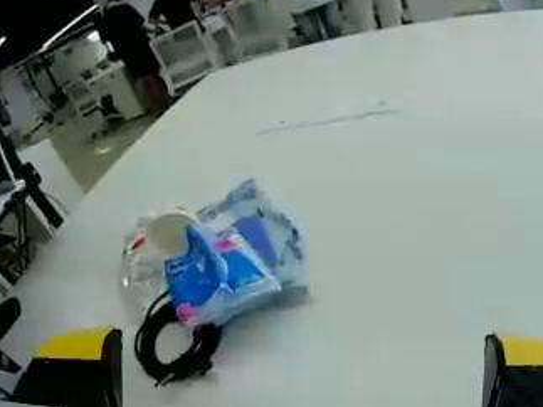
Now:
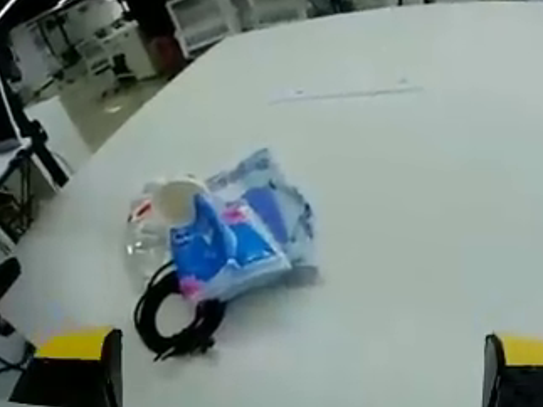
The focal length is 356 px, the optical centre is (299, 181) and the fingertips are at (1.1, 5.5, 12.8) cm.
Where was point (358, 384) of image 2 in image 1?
[352, 396]
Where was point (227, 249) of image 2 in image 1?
[219, 275]
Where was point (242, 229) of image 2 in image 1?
[233, 256]
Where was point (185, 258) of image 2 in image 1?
[180, 287]
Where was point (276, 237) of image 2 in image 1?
[265, 262]
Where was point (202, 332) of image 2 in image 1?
[200, 356]
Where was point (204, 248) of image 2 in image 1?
[198, 276]
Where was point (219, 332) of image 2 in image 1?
[216, 355]
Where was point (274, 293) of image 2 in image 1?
[265, 315]
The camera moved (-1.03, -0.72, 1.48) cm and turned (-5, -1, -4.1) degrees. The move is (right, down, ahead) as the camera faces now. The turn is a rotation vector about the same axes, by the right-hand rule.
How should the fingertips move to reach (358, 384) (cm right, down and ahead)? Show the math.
Match in image 1: (352, 396)
Lens distortion: too large to triangulate
Depth ≈ 24.4 cm
Right of the camera ≈ 4.6 cm
Down from the camera ≈ 15.9 cm
Offset = (right, down, depth) - fingertips = (4.6, 15.9, 24.4) - (1.1, 5.5, 12.8) = (3.5, 10.4, 11.6) cm
Would closing now pinch that exact spot? no
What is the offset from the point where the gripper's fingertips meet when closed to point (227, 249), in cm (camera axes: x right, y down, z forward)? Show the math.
Match in image 1: (219, 275)
Lens distortion: too large to triangulate
Depth ≈ 32.5 cm
Right of the camera ≈ -6.7 cm
Down from the camera ≈ 6.4 cm
Offset = (right, down, depth) - fingertips = (-6.7, 6.4, 32.5) - (1.1, 5.5, 12.8) = (-7.8, 0.9, 19.7) cm
Would closing now pinch that exact spot? no
